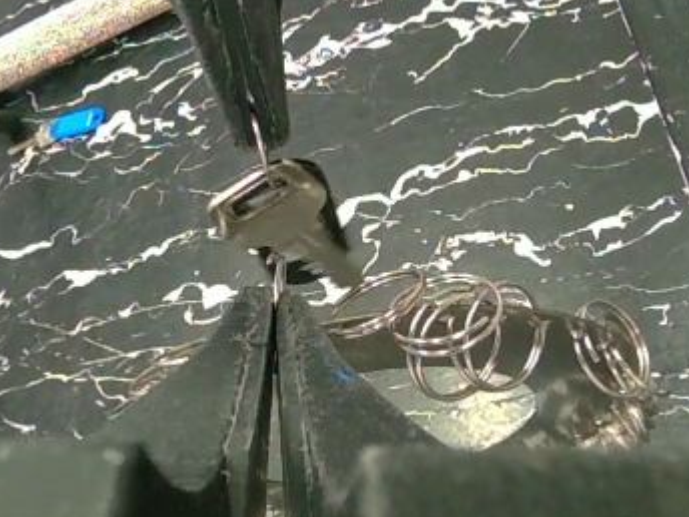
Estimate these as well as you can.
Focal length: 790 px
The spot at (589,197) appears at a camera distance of 39.5 centimetres.
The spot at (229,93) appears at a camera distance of 14.9 centimetres.
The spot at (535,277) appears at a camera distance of 38.6 centimetres.
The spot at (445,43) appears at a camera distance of 48.0 centimetres.
